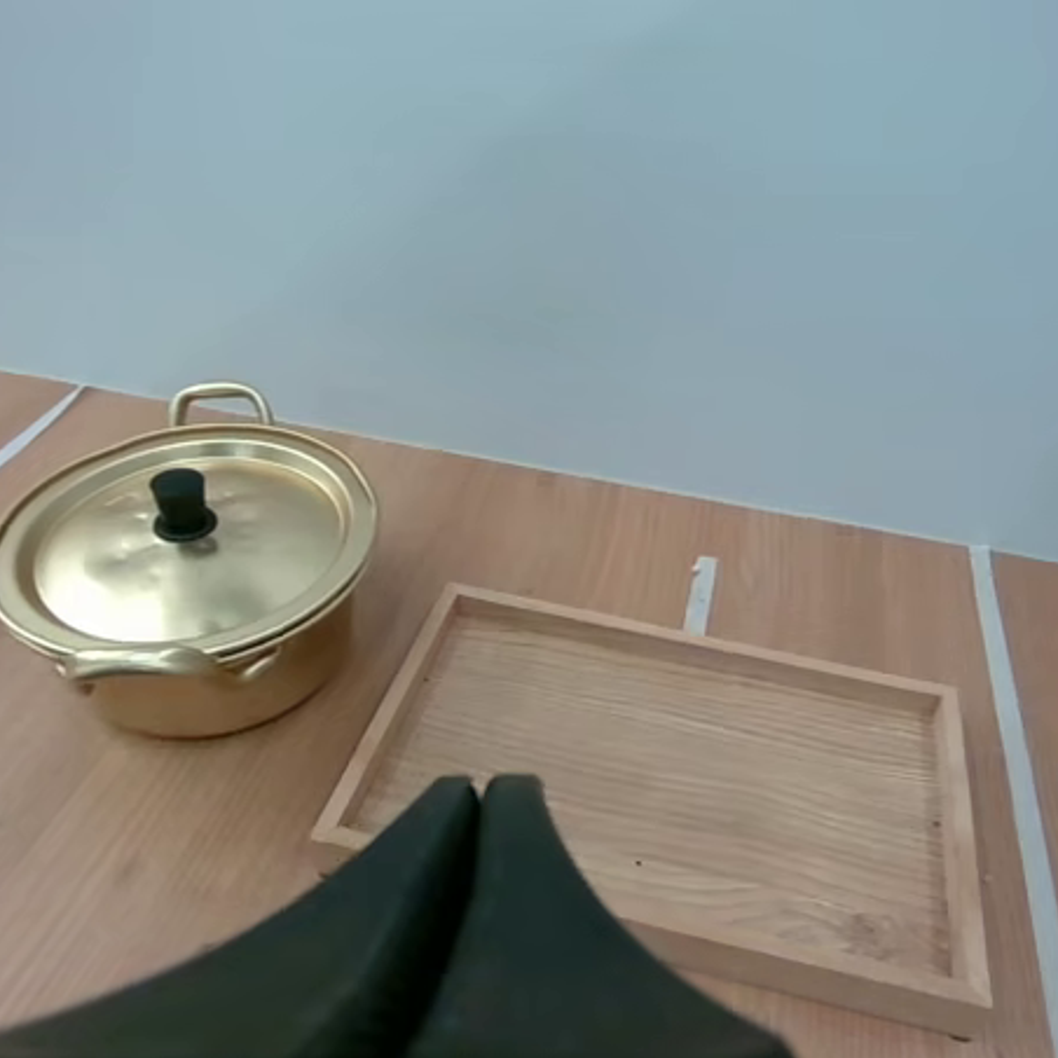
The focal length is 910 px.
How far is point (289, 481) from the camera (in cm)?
44.9
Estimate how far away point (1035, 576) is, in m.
0.54
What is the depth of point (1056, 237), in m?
0.44
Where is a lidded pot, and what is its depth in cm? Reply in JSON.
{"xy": [188, 574], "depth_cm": 38.6}
